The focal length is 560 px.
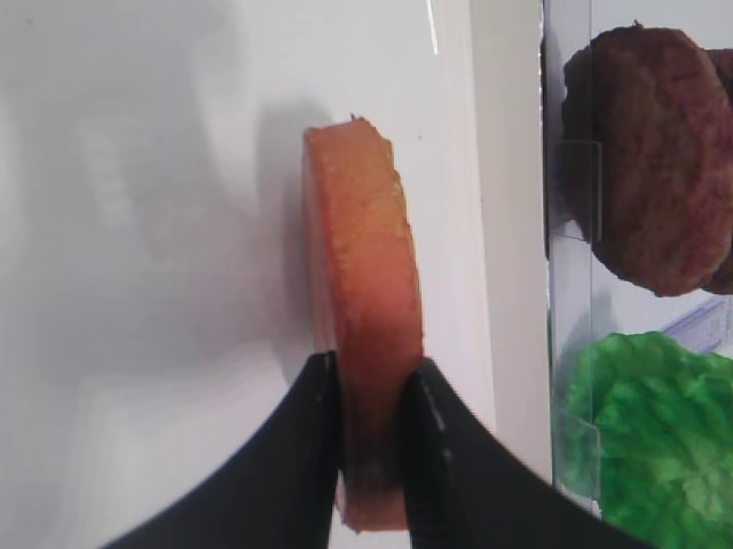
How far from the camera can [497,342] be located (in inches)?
9.24

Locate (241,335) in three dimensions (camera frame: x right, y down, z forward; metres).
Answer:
(-0.039, 0.027, 0.173)

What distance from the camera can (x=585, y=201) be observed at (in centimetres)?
21.9

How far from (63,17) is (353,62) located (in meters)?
0.08

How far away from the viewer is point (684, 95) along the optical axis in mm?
157

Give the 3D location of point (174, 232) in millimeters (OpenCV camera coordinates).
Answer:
(-54, -4, 157)

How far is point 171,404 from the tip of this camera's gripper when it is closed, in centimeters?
7.6

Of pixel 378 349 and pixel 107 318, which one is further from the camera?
pixel 107 318

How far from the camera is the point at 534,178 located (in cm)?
20.1

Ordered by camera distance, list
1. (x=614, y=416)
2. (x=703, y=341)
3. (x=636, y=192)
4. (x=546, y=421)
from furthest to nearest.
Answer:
(x=703, y=341), (x=614, y=416), (x=546, y=421), (x=636, y=192)

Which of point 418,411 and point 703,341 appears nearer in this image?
point 418,411

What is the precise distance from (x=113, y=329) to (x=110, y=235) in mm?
26

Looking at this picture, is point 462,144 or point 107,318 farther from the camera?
point 462,144

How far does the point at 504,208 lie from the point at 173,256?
0.393 ft

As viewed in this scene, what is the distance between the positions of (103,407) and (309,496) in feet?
0.35

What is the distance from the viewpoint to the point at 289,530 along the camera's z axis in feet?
0.20

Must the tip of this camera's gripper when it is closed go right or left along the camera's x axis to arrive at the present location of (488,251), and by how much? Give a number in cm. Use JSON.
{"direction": "right", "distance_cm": 4.6}

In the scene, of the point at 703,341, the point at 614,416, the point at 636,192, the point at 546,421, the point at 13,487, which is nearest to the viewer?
the point at 13,487

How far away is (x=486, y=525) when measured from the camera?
0.06 m

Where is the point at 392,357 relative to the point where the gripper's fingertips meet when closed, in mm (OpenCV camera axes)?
(3, -8, -20)

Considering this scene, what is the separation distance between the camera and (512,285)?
0.726ft

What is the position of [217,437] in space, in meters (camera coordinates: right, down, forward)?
(-0.047, 0.059, 0.177)

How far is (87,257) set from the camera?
0.15 meters

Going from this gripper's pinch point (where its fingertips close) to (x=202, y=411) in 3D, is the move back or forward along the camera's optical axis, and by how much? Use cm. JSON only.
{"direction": "forward", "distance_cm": 5.0}

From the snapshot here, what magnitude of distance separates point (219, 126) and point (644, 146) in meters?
0.13

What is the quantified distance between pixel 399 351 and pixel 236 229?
3.24 inches

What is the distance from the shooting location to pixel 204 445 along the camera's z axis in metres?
0.17
